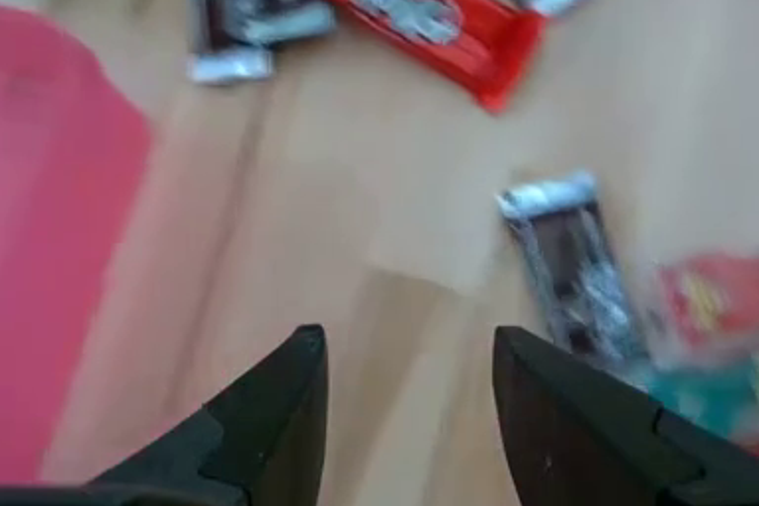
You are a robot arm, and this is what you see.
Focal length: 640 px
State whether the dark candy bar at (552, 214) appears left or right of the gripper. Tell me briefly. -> The dark candy bar at (552, 214)? right.
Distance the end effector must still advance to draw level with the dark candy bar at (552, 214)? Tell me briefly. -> I'd say 113 millimeters.
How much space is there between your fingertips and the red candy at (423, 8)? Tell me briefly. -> The gap is 160 millimeters.
